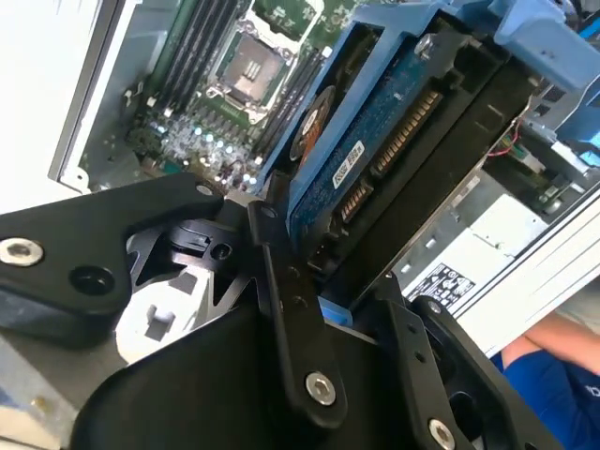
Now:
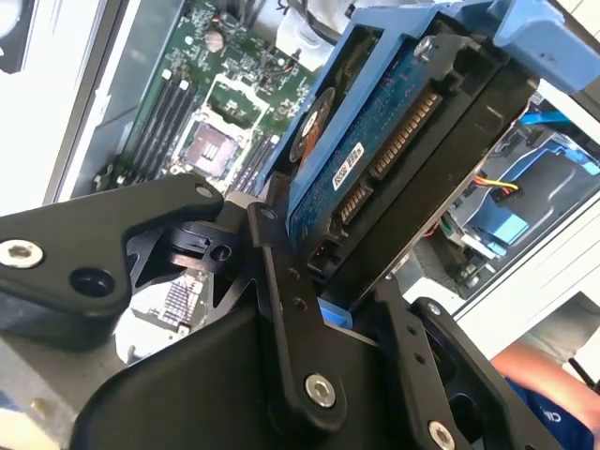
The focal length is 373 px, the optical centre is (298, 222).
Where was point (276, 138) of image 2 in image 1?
[328, 50]
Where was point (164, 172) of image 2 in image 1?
[199, 94]
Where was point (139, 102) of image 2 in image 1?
[175, 7]
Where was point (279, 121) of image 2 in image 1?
[331, 33]
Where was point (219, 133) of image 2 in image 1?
[264, 46]
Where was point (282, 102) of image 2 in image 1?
[336, 9]
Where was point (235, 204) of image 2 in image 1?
moved
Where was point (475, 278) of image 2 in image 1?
[556, 203]
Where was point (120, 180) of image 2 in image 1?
[151, 102]
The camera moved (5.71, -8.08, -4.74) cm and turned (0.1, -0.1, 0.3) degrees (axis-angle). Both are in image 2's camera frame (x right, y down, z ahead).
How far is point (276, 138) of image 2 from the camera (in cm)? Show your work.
Same point in image 1: (328, 50)
Lens distortion: small
With the camera's turn undone = (328, 50) rotated by (-0.1, 0.1, -0.3) degrees = (328, 51)
Shift in y = 51 - 138 = -87 px
Pixels from centre = 51 - 222 = -171 px
Depth = (focal length × move down - pixels from centre × move ahead) / shift = (373 × (-8.08) - (-171) × (-4.74)) / (-87) = (-3013.84 - 810.54) / (-87) = -3824.38 / (-87) = 44.0 cm
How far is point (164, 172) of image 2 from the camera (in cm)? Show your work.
Same point in image 1: (199, 94)
Lens distortion: small
With the camera's turn undone = (199, 94) rotated by (-0.1, 0.1, -0.3) degrees = (199, 95)
Shift in y = 95 - 172 = -77 px
Pixels from centre = 95 - 222 = -127 px
Depth = (focal length × move down - pixels from centre × move ahead) / shift = (373 × (-8.08) - (-127) × (-4.74)) / (-77) = (-3013.84 - 601.98) / (-77) = -3615.82 / (-77) = 47.0 cm
